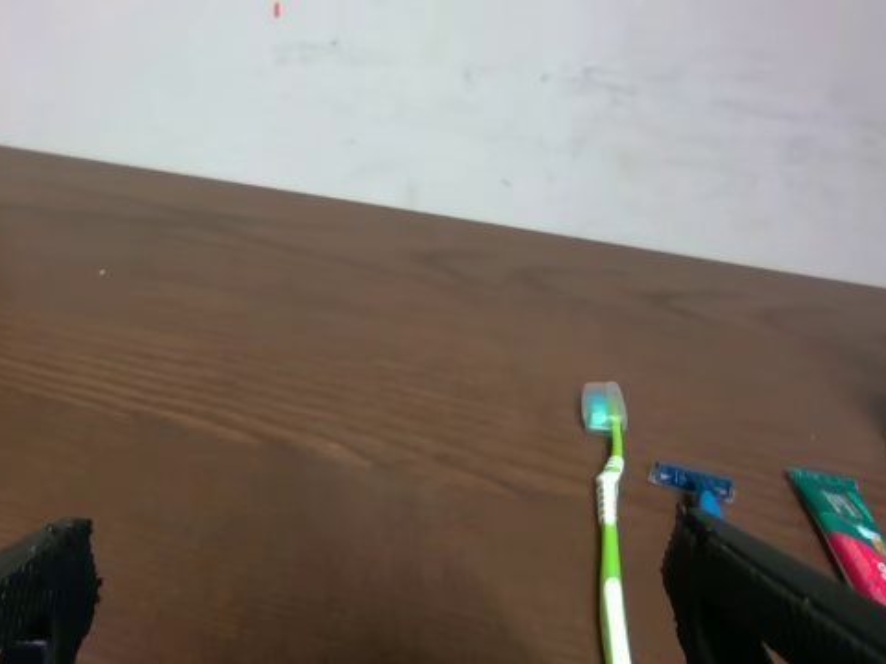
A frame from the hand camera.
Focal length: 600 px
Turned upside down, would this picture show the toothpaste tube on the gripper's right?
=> no
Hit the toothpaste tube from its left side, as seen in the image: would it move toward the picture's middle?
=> no
